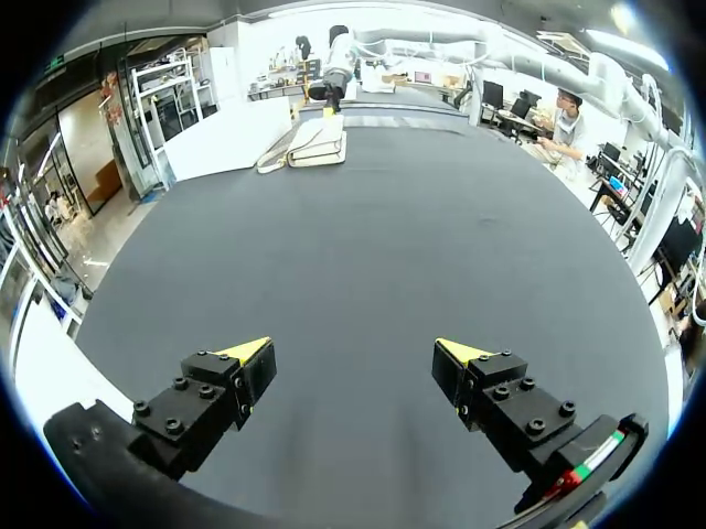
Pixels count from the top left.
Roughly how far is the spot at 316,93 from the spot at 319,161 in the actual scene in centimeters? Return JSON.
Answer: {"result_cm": 28.9}
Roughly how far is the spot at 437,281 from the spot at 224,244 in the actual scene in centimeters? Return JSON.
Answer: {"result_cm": 34.2}
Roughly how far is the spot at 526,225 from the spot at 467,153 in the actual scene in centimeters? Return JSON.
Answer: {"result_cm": 36.1}
